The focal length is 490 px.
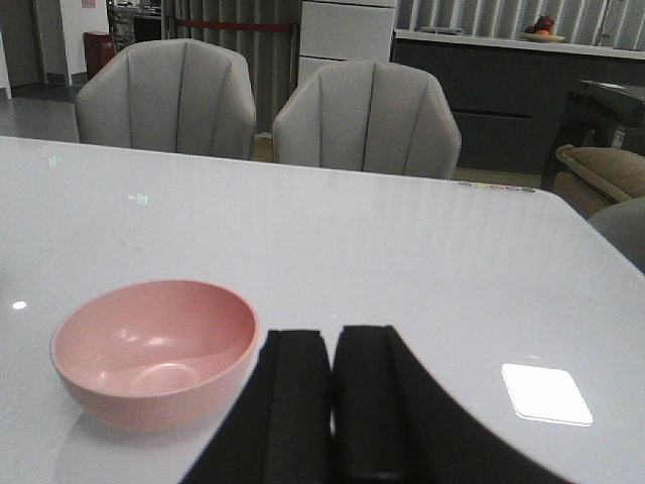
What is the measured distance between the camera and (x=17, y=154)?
871mm

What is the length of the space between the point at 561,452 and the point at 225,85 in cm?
113.0

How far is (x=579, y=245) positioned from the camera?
0.681 metres

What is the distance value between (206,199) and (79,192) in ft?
0.602

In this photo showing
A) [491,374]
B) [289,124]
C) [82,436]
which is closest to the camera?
[82,436]

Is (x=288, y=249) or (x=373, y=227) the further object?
(x=373, y=227)

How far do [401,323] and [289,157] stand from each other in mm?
794

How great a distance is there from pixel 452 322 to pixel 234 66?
100.4 centimetres

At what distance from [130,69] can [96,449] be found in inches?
45.03

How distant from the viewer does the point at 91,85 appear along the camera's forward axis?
121.5cm

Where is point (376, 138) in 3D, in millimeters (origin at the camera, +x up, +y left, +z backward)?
(238, -127, -1265)

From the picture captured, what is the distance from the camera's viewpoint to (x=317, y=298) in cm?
50.7

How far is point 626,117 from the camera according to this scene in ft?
4.935

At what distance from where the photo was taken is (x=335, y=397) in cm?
9.7

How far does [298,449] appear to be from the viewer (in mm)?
78

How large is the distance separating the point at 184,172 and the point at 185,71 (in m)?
0.562

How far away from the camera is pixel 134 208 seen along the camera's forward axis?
0.689m

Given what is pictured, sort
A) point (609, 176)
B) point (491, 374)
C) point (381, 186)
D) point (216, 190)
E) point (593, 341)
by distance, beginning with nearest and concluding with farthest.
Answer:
point (491, 374) → point (593, 341) → point (216, 190) → point (381, 186) → point (609, 176)

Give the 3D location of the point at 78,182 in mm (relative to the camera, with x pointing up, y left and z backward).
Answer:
(76, 385, -770)

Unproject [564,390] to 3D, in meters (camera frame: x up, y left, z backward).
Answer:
(-0.130, -0.194, -0.407)

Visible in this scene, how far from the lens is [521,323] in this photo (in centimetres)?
49.5

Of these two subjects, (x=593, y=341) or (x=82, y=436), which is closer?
(x=82, y=436)

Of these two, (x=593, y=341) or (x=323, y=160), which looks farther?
(x=323, y=160)
